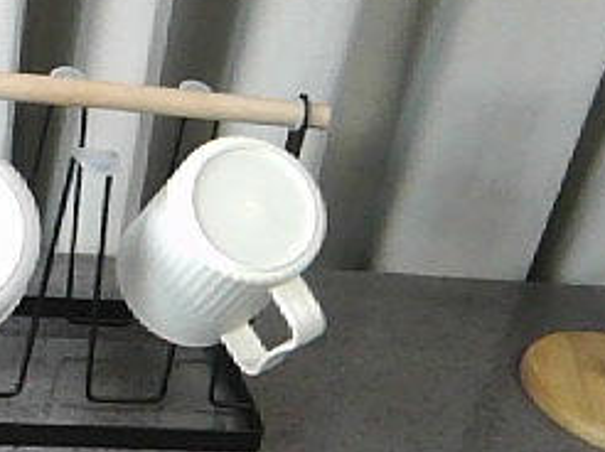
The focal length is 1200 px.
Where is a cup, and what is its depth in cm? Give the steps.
Pixel: (217, 249)
Endpoints: (160, 192), (323, 331)
Size in pixels = √((323 − 160)² + (331 − 192)²) = 214 px
Actual size ≈ 10.1 cm
Depth = focal length × actual size / size in pixels = 1200 × 10.1 / 214 = 56.6 cm
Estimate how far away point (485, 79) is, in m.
0.795
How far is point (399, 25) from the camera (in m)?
0.796
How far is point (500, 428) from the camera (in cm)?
71.1
